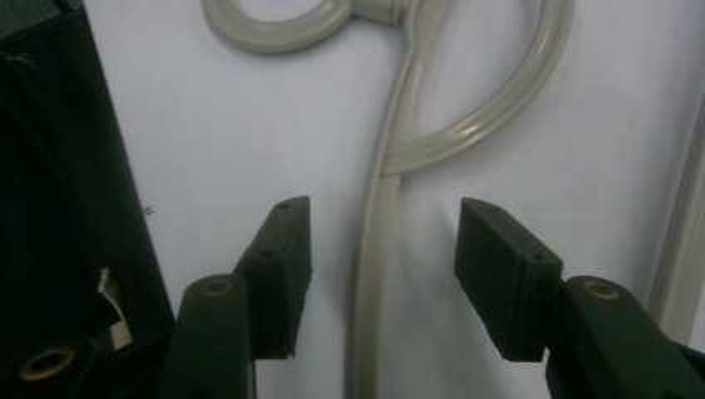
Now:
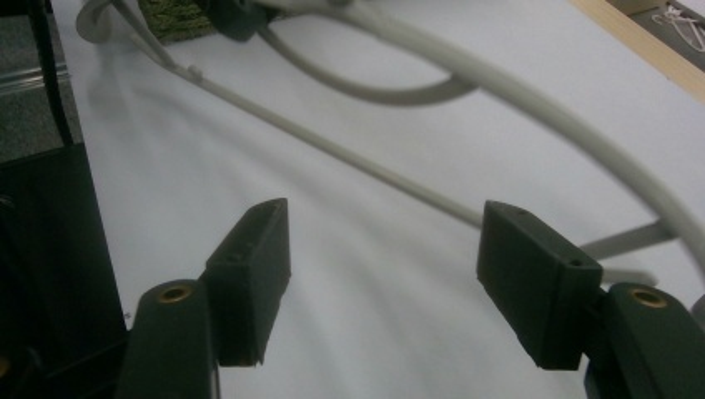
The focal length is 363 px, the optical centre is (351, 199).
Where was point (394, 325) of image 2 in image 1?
[595, 245]
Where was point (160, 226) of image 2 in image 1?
[188, 72]
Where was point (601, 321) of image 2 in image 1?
on the gripper
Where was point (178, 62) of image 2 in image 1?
out of view
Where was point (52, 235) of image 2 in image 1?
[75, 100]
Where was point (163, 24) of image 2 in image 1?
out of view
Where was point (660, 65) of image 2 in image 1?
out of view
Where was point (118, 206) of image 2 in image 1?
[125, 42]
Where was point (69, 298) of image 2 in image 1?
[101, 181]
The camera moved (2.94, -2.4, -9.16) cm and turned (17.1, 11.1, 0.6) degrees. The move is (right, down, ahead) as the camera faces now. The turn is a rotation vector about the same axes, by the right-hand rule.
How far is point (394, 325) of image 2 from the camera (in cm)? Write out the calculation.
Same point in image 1: (595, 245)
Lens distortion: small
With the camera's turn undone = (595, 245) rotated by (-17.1, -11.1, -0.6) degrees = (519, 350)
Disparity in x = 519 - 394 = 125 px
Pixels from centre = 519 - 351 = 168 px
Depth = (focal length * move right - pixels from centre * move ahead) / disparity = (363 * 2.94 - 168 * (-9.16)) / 125 = (1067.22 - (-1538.88)) / 125 = 2606.1 / 125 = 20.8 cm
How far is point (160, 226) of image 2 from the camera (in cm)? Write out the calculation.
Same point in image 1: (188, 72)
Lens distortion: small
With the camera's turn undone = (188, 72) rotated by (-17.1, -11.1, -0.6) degrees = (106, 180)
Disparity in x = 106 - 160 = -54 px
Pixels from centre = 106 - 351 = -245 px
Depth = (focal length * move right - pixels from centre * move ahead) / disparity = (363 * 2.94 - (-245) * (-9.16)) / (-54) = (1067.22 - 2244.2) / (-54) = -1176.98 / (-54) = 21.8 cm
